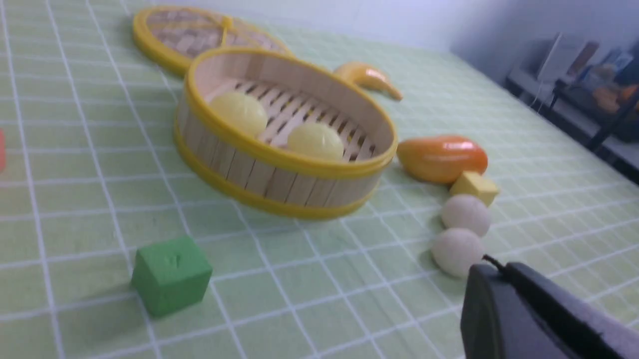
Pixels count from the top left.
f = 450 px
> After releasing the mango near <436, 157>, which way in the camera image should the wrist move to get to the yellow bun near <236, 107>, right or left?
Left
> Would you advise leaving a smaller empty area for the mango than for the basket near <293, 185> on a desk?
Yes
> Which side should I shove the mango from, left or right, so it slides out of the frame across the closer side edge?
Left
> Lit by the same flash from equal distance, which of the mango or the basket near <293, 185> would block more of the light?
The basket
